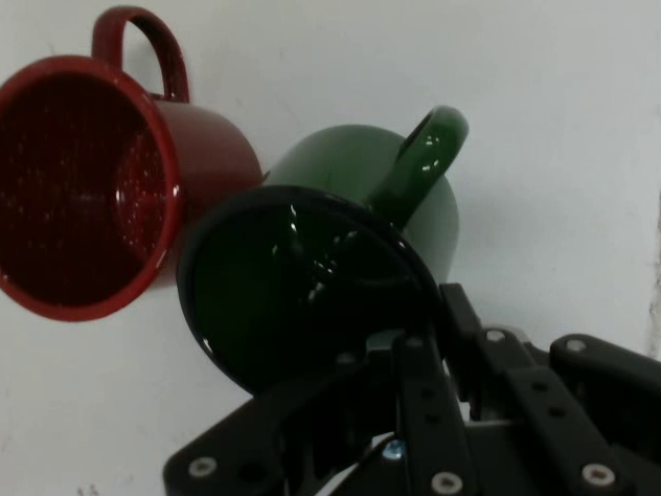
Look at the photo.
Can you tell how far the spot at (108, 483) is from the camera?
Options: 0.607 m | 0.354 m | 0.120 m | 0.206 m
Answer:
0.354 m
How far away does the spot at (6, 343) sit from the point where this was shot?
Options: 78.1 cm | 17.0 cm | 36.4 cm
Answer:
36.4 cm
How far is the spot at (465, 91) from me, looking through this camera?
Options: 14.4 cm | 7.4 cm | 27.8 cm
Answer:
27.8 cm
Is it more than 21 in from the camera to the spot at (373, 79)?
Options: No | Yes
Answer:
No
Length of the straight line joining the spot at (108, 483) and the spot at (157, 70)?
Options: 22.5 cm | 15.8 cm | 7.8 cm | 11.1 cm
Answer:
22.5 cm
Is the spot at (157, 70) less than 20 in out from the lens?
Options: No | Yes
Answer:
Yes
